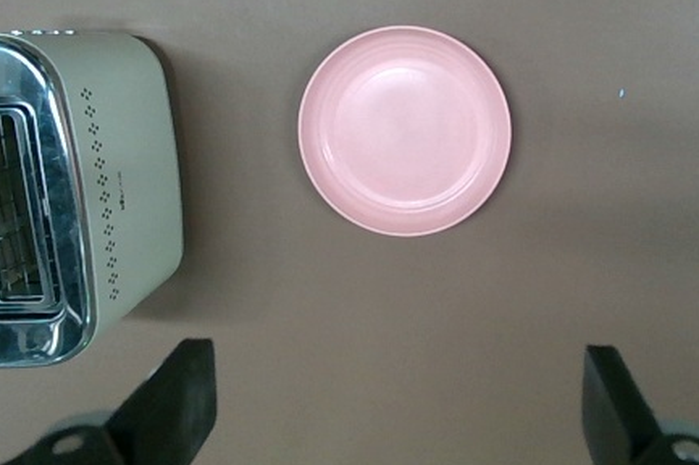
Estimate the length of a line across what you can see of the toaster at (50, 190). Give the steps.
Physical size ≈ 25.6 cm
Endpoints: (50, 31), (50, 364)
Apparent size = 364 - 31 = 333 px
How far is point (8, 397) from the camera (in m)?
0.663
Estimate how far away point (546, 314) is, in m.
0.625
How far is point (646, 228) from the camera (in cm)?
60.7
